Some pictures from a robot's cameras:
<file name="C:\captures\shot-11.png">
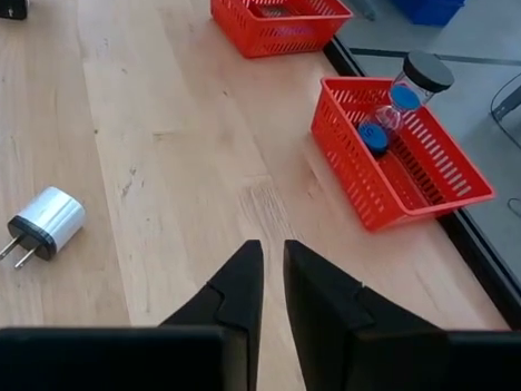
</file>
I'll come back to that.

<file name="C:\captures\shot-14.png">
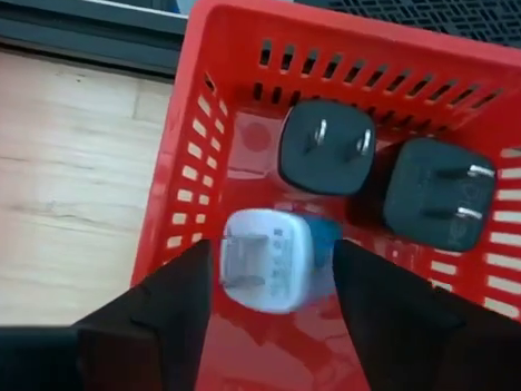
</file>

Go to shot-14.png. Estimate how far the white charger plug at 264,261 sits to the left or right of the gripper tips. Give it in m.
0.003 meters to the left

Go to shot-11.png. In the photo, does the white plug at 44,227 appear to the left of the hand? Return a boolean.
true

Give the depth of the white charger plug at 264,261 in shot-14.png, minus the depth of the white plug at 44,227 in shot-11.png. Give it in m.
-0.106 meters

